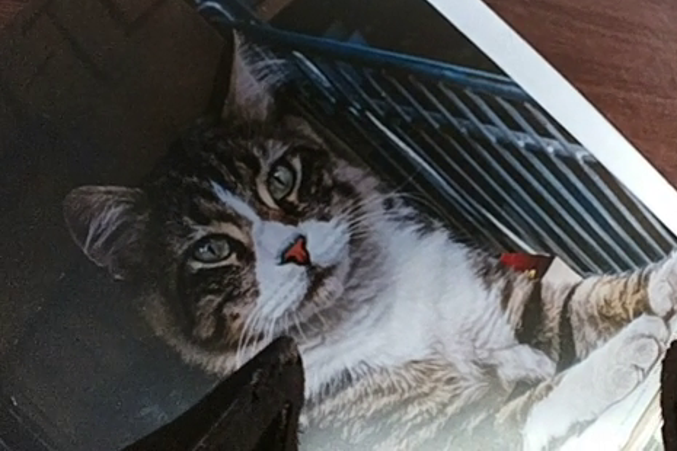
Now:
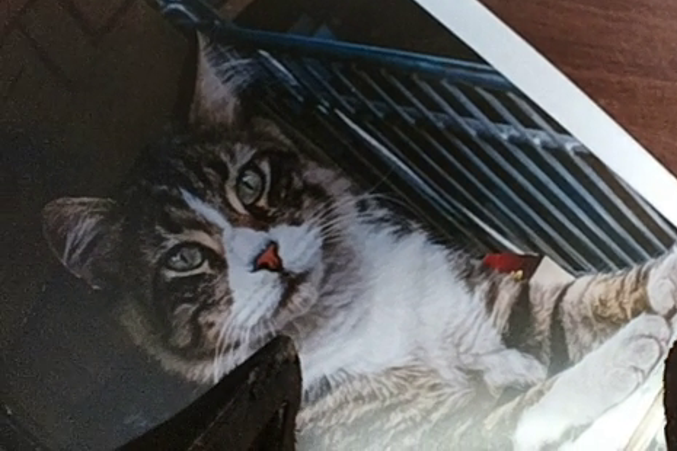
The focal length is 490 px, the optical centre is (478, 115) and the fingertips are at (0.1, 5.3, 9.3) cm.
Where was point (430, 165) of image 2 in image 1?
[453, 167]
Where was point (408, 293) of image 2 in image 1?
[429, 288]
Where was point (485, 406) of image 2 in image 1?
[498, 400]
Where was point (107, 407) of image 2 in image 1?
[122, 399]
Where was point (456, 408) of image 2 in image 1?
[471, 401]
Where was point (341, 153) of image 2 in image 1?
[370, 153]
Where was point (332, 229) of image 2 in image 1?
[359, 225]
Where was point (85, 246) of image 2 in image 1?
[108, 235]
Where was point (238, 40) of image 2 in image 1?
[273, 40]
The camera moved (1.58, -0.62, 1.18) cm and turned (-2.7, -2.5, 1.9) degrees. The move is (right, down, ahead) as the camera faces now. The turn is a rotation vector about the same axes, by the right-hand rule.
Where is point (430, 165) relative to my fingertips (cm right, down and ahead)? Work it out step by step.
Same point in image 1: (453, 167)
Lens distortion: small
Corrected for the turn = (453, 167) rotated by (2.7, 2.5, -1.9) degrees = (476, 144)
Disparity in x = 476 - 430 = 46 px
Pixels from centre = 476 - 478 = -2 px
Depth = (focal length · move right - pixels from centre · move ahead) / disparity = (490 · 1.58 - (-2) · 1.18) / 46 = (774.2 - (-2.36)) / 46 = 776.56 / 46 = 16.9 cm
Right of the camera = (x - centre x) · depth / focal length = (430 - 478) · 16.9 / 490 = -1.7 cm
Down from the camera = (y - centre y) · depth / focal length = (165 - 115) · 16.9 / 490 = 1.7 cm
From the fingertips = (right, down, depth) - fingertips = (-1.7, 1.7, 16.9) - (0.1, 5.3, 9.3) = (-1.8, -3.6, 7.6) cm
Between the fingers? no
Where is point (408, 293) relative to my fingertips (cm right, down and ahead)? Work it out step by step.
Same point in image 1: (429, 288)
Lens distortion: small
Corrected for the turn = (429, 288) rotated by (2.7, 2.5, -1.9) degrees = (456, 263)
Disparity in x = 456 - 408 = 48 px
Pixels from centre = 456 - 478 = -22 px
Depth = (focal length · move right - pixels from centre · move ahead) / disparity = (490 · 1.58 - (-22) · 1.18) / 48 = (774.2 - (-25.96)) / 48 = 800.16 / 48 = 16.7 cm
Right of the camera ≈ -2.5 cm
Down from the camera ≈ 6.4 cm
From the fingertips = (right, down, depth) - fingertips = (-2.5, 6.4, 16.7) - (0.1, 5.3, 9.3) = (-2.6, 1.1, 7.4) cm
Between the fingers? no
